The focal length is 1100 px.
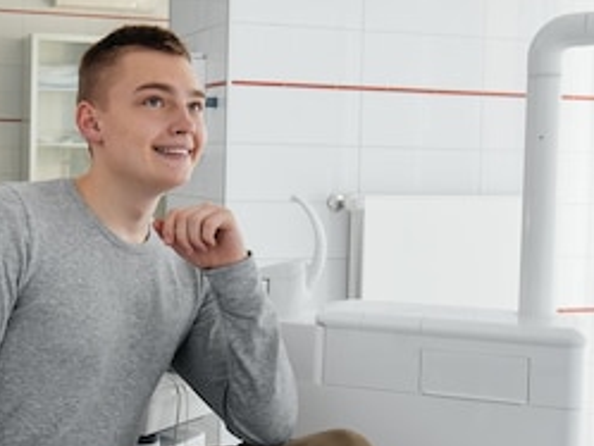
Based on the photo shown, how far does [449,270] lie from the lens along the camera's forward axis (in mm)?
3997

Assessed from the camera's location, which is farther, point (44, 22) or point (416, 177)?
point (44, 22)

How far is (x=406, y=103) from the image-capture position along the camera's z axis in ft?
13.2

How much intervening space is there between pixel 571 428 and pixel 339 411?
0.40 m

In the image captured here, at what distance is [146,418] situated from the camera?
173 centimetres

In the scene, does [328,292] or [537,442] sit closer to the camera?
[537,442]

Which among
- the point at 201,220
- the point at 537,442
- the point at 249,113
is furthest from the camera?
the point at 249,113

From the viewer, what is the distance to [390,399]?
201 centimetres

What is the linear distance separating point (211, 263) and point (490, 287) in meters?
2.59

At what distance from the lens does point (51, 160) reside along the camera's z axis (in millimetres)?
7545

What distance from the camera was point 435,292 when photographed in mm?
3992

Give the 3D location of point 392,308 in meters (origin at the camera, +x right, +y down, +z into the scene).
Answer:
(0.17, 0.16, 2.09)

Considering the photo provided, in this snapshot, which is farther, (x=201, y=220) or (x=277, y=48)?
(x=277, y=48)

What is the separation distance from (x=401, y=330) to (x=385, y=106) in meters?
2.08

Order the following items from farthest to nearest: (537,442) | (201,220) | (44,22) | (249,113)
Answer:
(44,22) > (249,113) > (537,442) > (201,220)

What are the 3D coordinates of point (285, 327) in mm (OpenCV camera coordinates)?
(-24, 195, 2059)

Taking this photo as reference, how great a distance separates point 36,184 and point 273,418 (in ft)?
1.69

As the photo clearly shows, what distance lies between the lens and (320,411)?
2046mm

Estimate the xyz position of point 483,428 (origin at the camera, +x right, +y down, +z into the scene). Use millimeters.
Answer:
(319, 357, 1977)

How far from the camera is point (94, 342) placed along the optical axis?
1.56m

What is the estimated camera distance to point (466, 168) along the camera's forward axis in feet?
13.5

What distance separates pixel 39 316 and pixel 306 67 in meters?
2.44

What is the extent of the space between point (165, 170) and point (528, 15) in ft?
9.22
